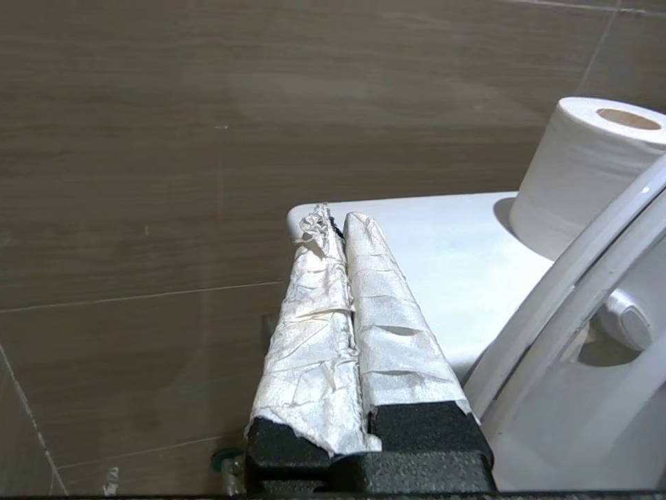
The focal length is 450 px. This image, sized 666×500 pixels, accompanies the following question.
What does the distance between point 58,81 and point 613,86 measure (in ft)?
1.996

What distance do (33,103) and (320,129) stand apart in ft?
0.819

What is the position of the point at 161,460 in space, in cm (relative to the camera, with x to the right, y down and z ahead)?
(-27.5, 33.8, 68.3)

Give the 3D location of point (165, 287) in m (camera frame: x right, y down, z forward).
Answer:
(-0.190, 0.043, 0.489)

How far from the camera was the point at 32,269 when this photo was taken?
409 millimetres

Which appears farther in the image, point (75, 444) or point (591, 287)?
point (75, 444)

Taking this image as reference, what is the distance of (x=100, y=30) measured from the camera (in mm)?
318

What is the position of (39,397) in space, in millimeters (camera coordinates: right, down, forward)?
(-361, 182, 512)

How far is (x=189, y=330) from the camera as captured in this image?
0.543m

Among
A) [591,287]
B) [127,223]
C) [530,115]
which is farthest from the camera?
[530,115]

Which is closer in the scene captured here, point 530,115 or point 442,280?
point 442,280

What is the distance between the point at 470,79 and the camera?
1.581ft

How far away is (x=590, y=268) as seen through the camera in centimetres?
21.3

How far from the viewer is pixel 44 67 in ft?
1.033

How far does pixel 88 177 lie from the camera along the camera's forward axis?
0.378 meters

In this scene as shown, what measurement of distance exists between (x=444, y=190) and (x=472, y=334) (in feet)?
1.054

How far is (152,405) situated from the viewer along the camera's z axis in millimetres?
600

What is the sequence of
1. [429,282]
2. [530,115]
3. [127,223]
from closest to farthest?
[429,282] < [127,223] < [530,115]

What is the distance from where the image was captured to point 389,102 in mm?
459

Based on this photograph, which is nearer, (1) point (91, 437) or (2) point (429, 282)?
(2) point (429, 282)

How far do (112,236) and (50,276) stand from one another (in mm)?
75

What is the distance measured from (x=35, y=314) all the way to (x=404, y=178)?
0.431 meters

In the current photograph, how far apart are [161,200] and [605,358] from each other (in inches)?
14.66
